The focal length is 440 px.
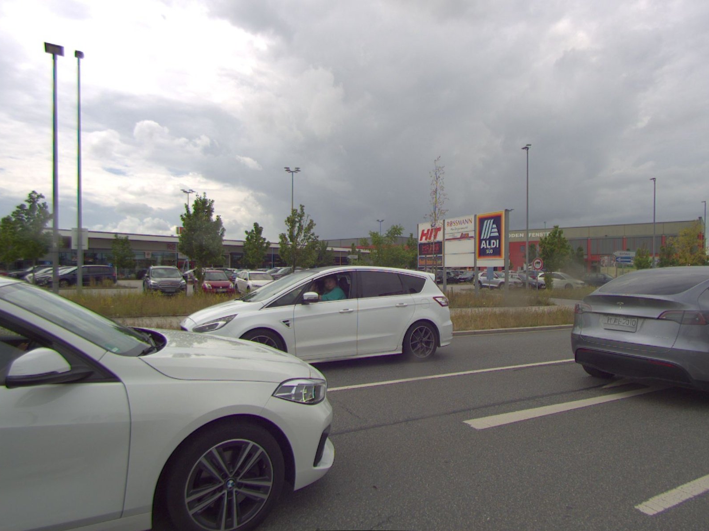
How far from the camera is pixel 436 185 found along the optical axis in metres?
20.5

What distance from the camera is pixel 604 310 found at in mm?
5452

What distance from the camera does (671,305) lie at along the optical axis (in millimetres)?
4863

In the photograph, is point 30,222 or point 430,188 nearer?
point 430,188

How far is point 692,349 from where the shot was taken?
4.68 meters

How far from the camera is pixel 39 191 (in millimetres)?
30637

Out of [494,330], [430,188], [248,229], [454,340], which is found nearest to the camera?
[454,340]

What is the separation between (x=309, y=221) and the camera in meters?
23.5

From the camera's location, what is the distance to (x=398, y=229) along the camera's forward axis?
735 inches

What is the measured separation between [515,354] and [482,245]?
1597 centimetres

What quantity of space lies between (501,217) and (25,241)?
30952mm

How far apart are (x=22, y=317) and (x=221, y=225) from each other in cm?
2017

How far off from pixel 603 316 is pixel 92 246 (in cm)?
7258

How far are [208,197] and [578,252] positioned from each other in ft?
236

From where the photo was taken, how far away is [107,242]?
2614 inches

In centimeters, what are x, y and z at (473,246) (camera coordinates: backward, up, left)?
(-2376, 98, -657)

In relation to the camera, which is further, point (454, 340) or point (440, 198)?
point (440, 198)

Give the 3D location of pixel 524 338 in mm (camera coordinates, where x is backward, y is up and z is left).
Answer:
(-10053, -1628, -3973)

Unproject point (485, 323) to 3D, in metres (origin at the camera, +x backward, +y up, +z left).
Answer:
(-12.24, -1.57, -3.72)

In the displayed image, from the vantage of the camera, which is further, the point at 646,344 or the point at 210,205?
the point at 210,205

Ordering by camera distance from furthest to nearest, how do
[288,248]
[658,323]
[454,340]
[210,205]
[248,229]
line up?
[248,229]
[288,248]
[210,205]
[454,340]
[658,323]

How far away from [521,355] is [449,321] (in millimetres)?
1441

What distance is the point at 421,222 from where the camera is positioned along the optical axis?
1115 inches
